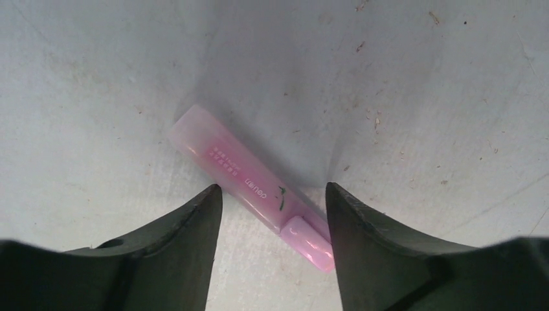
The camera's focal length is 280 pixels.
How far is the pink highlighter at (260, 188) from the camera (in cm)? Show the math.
Real size ≈ 2.2 cm
Endpoints: (245, 206), (273, 174)
Apparent size = √((273 - 245)² + (206 - 174)²) = 43 px
Distance = focal length × real size / apparent size = 280 × 2.2 / 43 = 14.3 cm
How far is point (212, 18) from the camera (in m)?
0.125
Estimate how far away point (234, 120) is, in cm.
14.1
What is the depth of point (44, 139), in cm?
13.7
